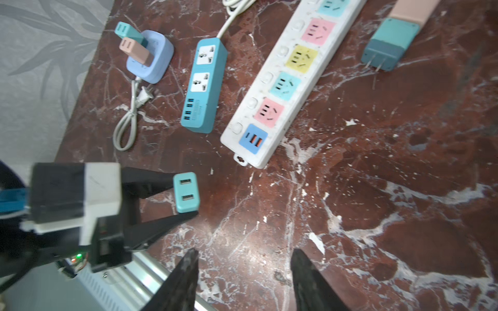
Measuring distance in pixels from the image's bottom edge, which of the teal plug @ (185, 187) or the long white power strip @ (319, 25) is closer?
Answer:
the teal plug
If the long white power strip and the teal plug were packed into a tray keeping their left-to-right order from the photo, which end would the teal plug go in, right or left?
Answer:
left
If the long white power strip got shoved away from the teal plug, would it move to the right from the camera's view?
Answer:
yes
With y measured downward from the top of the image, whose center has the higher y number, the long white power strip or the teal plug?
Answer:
the teal plug
